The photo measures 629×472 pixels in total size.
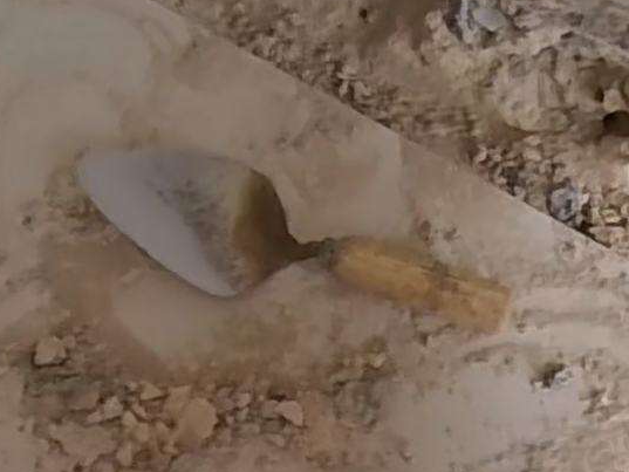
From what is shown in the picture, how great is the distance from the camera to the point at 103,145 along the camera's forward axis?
24.93 inches

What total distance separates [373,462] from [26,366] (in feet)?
0.82

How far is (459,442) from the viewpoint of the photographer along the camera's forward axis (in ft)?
1.88

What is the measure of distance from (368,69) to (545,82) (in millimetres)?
133

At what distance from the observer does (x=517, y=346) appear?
1.927 ft

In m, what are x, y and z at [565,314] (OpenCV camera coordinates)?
(0.170, 0.053, 0.592)

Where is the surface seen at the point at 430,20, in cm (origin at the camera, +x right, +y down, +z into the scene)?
(7.8, -14.5, 58.5)

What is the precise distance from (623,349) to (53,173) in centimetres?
41.7

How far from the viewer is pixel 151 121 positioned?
635 millimetres

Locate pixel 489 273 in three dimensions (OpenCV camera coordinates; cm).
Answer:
(12.0, 2.6, 59.9)

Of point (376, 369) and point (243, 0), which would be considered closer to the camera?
point (376, 369)

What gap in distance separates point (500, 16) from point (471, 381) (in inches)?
9.39

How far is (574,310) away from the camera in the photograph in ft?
1.94

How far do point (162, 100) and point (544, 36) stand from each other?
27.3cm

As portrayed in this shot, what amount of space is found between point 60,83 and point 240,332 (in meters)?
0.23

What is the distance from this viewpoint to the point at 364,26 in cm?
63.8

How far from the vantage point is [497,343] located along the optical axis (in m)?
0.59

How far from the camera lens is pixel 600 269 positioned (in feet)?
1.94

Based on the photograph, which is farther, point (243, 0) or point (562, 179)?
point (243, 0)

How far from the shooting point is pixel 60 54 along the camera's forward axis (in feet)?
2.12
